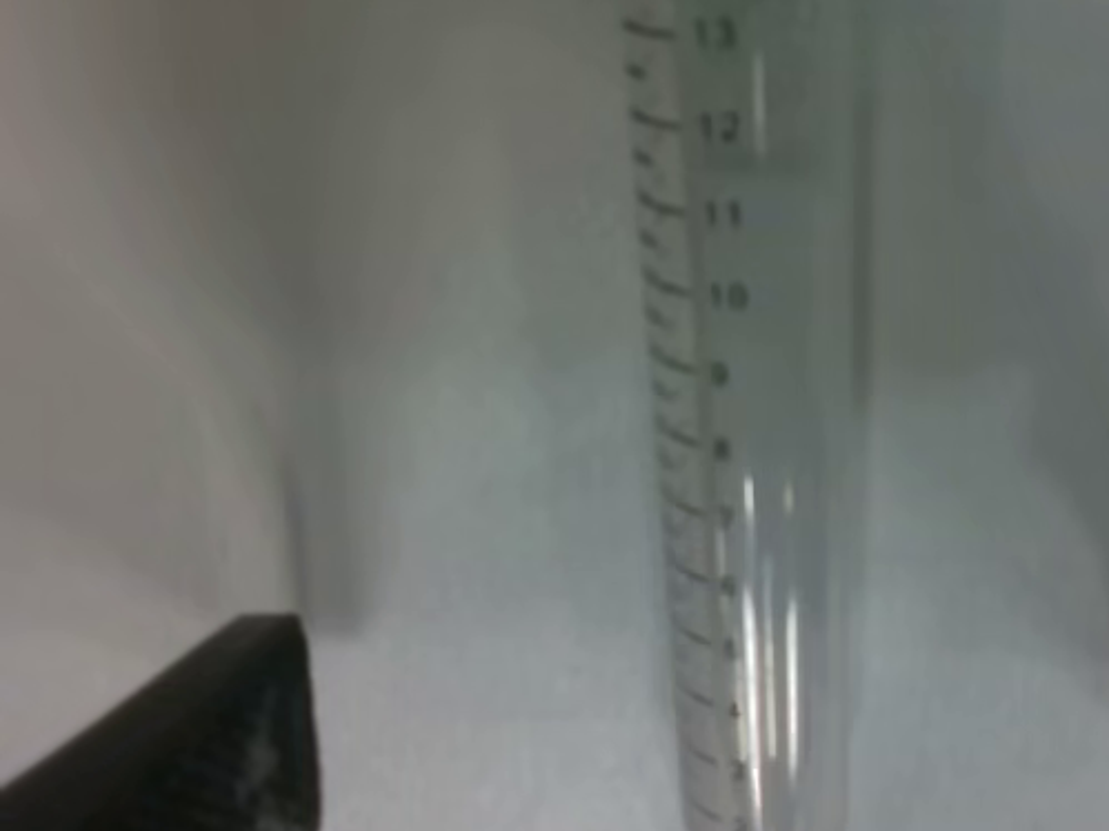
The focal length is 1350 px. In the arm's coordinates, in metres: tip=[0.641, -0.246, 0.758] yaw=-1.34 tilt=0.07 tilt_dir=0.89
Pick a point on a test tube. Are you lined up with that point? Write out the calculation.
Test tube: at (745, 383)
Spot straight below the gripper: (743, 650)
Offset right in the picture ≈ 0.000 m
Offset up in the picture ≈ 0.028 m
Picture right, in the arm's axes = (cos(yaw), sin(yaw)) = (cos(-1.34), sin(-1.34)) = (0.229, -0.973)
Picture up, in the arm's axes = (-sin(yaw), cos(yaw)) = (0.973, 0.229)
Move = offset right × picture right + offset up × picture up = 0.000 × (0.229, -0.973) + 0.028 × (0.973, 0.229) = (0.027, 0.006) m
Target = tip + move = (0.641, -0.246) + (0.027, 0.006) = (0.668, -0.240) m
Length of the move = √(0.027² + 0.006²) = 0.028 m
Lined up (within 0.02 m)? 0.028 ≥ 0.02, so no
